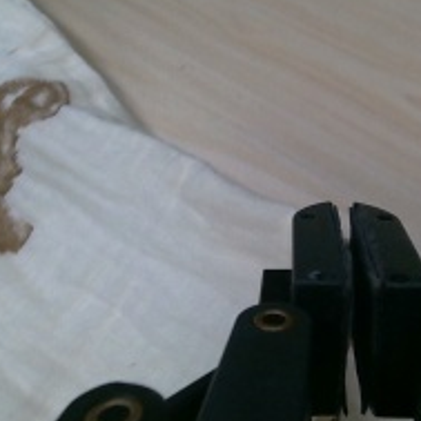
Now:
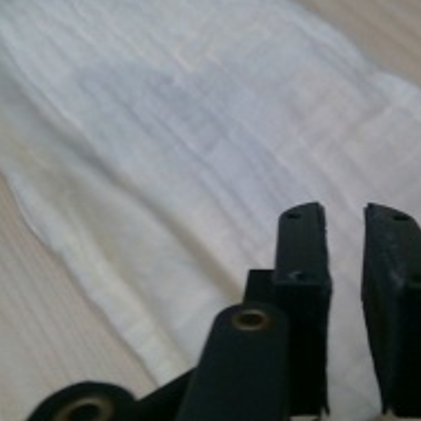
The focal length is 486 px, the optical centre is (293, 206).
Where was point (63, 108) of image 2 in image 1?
out of view
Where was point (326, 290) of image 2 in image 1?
on the gripper
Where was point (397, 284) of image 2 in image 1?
on the gripper
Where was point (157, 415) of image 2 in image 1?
on the gripper
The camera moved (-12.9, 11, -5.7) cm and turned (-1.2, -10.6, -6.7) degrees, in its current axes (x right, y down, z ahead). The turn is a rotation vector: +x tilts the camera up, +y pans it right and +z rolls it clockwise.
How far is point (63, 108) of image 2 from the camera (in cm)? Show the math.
Match in image 1: out of view, so can't triangulate
Estimated depth ≈ 20.5 cm
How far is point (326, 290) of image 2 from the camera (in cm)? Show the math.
Match in image 1: it moves with the camera, so can't triangulate
Estimated depth ≈ 7.4 cm
